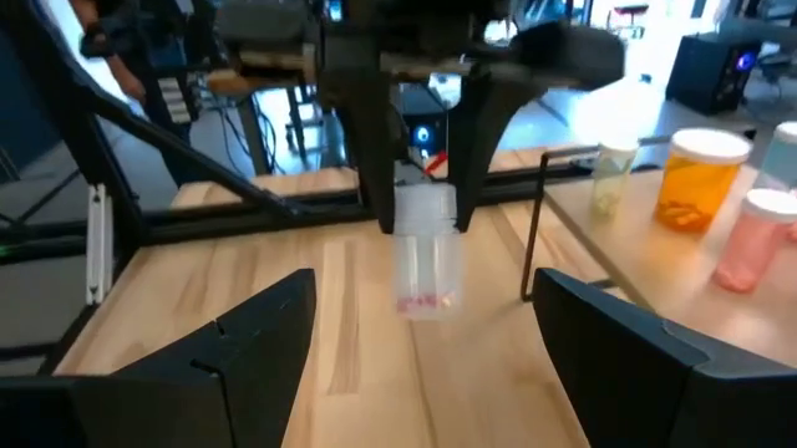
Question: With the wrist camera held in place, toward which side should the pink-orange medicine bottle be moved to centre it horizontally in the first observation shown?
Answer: Left

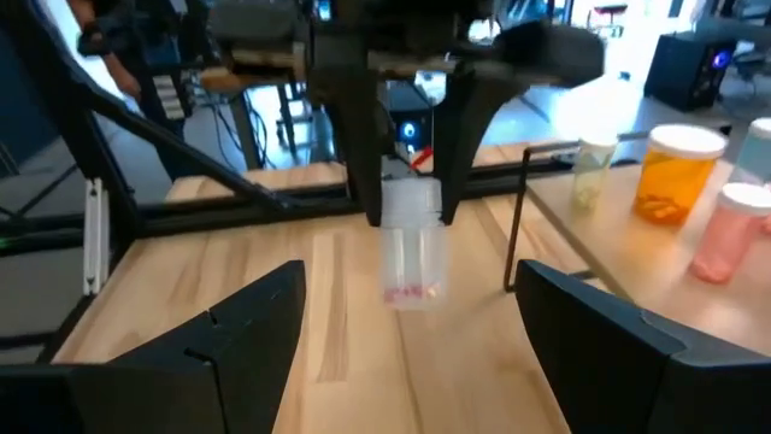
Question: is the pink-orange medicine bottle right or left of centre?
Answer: Right

